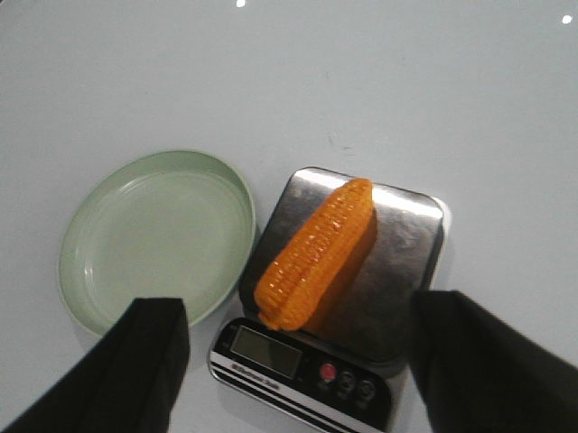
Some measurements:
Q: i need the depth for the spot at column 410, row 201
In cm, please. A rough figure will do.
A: About 37 cm.
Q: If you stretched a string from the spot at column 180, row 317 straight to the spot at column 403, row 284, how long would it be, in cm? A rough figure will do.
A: About 26 cm.
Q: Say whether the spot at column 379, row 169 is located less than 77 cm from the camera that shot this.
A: Yes.
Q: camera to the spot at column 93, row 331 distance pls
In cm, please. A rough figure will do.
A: About 38 cm.
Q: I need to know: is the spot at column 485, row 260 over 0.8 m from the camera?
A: No.
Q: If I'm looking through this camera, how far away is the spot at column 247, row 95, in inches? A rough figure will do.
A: About 21 in.
